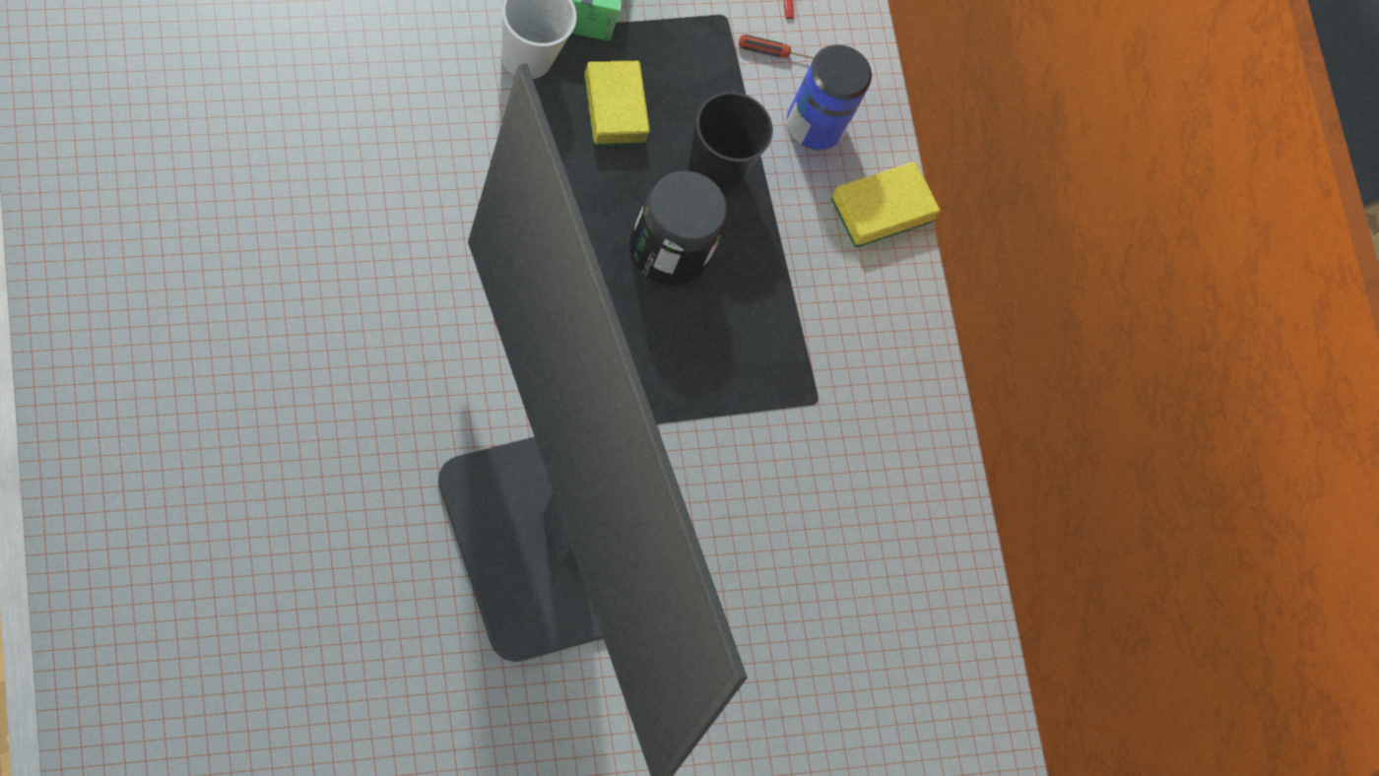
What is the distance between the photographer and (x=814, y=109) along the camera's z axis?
112.58 inches

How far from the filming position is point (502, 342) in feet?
8.67

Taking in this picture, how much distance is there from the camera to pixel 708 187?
2761mm

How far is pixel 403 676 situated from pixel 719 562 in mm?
342

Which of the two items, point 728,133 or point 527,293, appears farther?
point 728,133

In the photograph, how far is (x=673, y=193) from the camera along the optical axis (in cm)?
275.0

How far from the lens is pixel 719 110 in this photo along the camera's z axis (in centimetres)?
284.1

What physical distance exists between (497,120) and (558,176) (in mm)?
560

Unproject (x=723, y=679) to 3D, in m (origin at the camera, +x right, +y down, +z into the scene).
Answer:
(0.028, 0.240, 2.217)

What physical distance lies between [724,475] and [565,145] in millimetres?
401

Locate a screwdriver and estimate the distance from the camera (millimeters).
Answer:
(767,46), 2952 millimeters

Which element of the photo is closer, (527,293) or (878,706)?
(527,293)

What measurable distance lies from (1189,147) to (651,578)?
31.27 inches

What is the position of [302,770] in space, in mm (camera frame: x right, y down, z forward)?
(-366, 363, 2556)

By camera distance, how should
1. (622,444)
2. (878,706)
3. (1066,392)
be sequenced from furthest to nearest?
1. (1066,392)
2. (878,706)
3. (622,444)

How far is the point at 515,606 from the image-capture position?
2.65 metres

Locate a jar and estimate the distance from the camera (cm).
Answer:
[679, 228], 273.6 cm

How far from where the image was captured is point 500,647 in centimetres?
263.2

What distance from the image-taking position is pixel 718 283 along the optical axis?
284.4 cm
